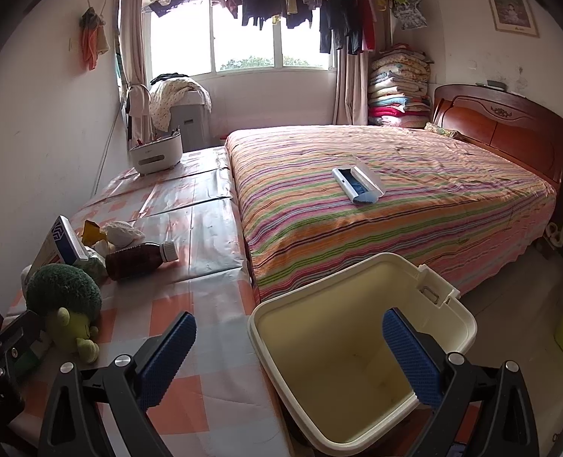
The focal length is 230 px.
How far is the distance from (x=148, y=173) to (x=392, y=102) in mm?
2473

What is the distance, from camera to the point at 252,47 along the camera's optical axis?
213.7cm

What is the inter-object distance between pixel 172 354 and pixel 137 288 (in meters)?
0.245

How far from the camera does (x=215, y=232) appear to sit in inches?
14.79

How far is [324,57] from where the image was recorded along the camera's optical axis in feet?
7.692

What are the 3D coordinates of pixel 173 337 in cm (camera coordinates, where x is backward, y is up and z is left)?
(-8.5, -4.6, 4.7)

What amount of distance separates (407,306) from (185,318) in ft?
0.945

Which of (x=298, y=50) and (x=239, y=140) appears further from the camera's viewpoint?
(x=298, y=50)

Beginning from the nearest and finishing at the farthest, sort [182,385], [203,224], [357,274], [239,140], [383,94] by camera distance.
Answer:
[182,385] → [357,274] → [203,224] → [239,140] → [383,94]

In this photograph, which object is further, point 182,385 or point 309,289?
point 309,289

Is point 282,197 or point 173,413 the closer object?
point 173,413

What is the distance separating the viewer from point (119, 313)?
22.9 cm

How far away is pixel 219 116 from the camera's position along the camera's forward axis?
2.437 meters

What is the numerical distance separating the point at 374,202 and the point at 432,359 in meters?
0.391

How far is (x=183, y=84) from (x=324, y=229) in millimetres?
2142

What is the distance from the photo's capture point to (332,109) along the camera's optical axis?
2.683 m

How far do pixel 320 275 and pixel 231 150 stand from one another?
916mm

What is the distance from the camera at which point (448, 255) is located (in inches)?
18.64

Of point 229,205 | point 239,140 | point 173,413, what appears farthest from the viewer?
point 239,140

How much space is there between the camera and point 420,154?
823 millimetres

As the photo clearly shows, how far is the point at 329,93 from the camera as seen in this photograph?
101.09 inches

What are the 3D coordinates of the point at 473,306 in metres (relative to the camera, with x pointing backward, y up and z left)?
(-0.653, -0.298, -0.769)

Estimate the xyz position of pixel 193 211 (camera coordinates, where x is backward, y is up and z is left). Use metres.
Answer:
(-0.453, 0.036, 0.180)
